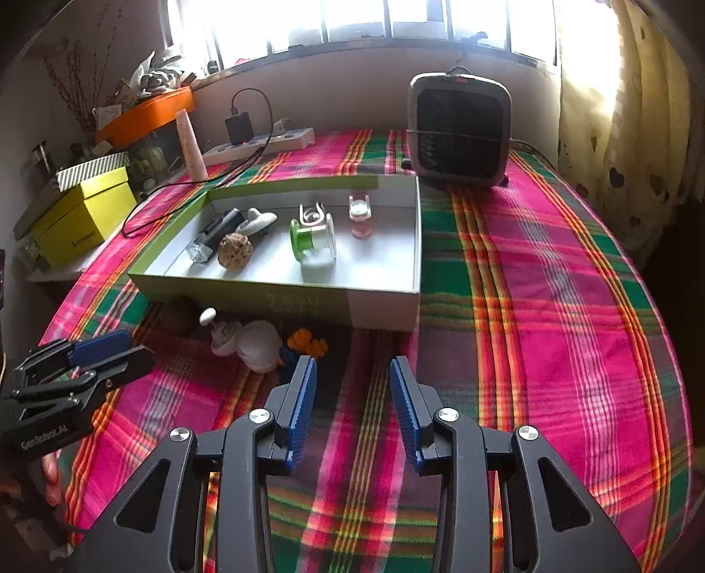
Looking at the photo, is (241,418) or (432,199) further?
(432,199)

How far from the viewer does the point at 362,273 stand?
0.195 m

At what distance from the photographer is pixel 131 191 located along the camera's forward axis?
0.457 m

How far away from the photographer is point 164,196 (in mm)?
403

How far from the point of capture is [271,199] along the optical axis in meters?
0.271

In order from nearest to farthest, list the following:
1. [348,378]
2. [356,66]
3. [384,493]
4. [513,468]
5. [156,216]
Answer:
[513,468] → [384,493] → [348,378] → [156,216] → [356,66]

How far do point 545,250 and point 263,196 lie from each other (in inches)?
11.27

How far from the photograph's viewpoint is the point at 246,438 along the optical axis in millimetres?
67

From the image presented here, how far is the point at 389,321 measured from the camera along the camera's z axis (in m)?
0.154

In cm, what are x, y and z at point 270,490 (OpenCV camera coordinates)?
(-3.9, 9.6, 10.4)

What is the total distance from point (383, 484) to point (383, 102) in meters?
0.640

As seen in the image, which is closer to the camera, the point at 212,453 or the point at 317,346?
the point at 212,453

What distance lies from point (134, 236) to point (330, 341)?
38.0 centimetres

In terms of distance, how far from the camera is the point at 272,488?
0.345 ft

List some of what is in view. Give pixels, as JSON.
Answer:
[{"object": "yellow box", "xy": [84, 218]}, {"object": "orange tray", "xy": [148, 116]}]

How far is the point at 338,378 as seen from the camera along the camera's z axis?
14.6 cm

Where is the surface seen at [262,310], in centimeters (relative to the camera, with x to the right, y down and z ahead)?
(-5.7, 0.9, 16.9)

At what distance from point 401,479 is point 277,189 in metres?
0.271
